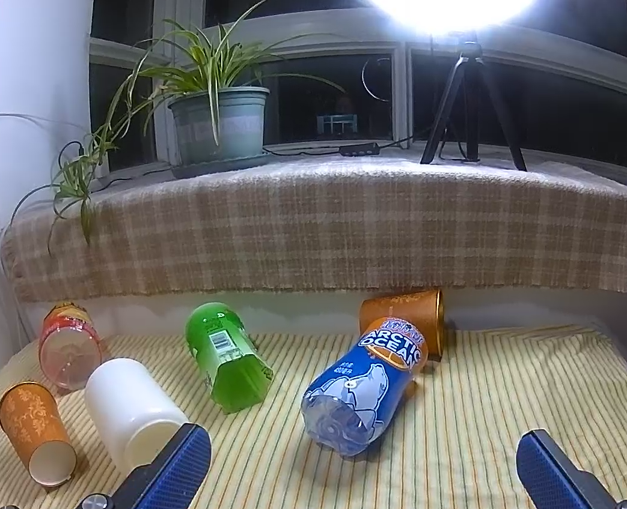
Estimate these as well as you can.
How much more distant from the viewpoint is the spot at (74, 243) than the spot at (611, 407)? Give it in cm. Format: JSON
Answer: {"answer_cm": 18.7}
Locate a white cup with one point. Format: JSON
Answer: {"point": [133, 413]}
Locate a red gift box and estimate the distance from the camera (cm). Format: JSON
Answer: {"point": null, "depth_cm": null}
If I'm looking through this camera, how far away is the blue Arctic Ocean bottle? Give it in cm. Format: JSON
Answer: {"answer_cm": 23.9}
